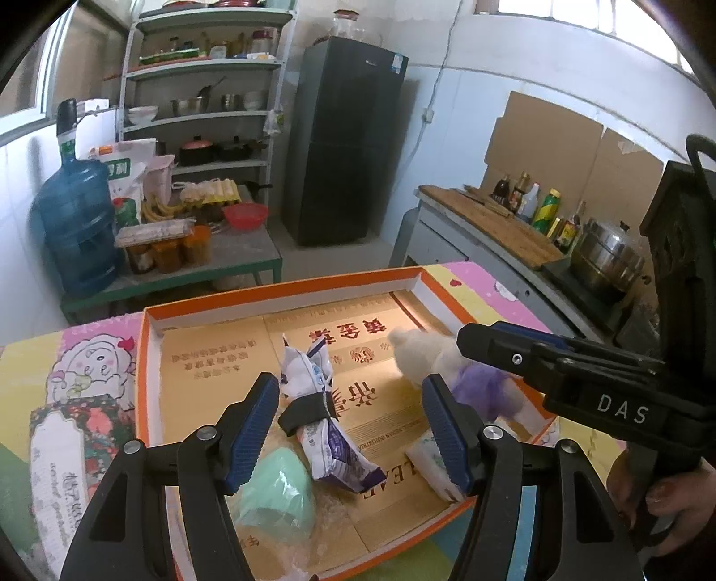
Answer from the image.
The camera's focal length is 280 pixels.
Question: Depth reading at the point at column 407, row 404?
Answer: roughly 0.21 m

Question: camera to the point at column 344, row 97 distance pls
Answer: roughly 1.31 m

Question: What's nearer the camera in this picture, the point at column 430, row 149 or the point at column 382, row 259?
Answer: the point at column 430, row 149

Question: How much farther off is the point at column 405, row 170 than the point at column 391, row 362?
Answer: roughly 1.58 m

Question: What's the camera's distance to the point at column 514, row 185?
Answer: roughly 1.13 m

